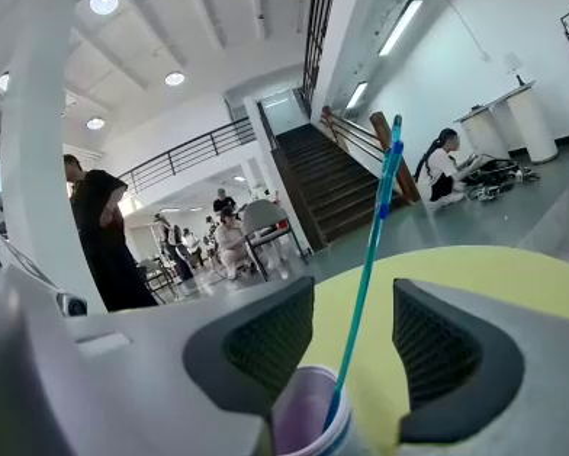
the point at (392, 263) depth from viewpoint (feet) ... 1.4
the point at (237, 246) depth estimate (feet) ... 9.6
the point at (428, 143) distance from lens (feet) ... 10.0
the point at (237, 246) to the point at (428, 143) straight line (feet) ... 11.6
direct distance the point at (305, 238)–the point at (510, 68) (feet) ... 9.1
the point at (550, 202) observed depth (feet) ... 2.1
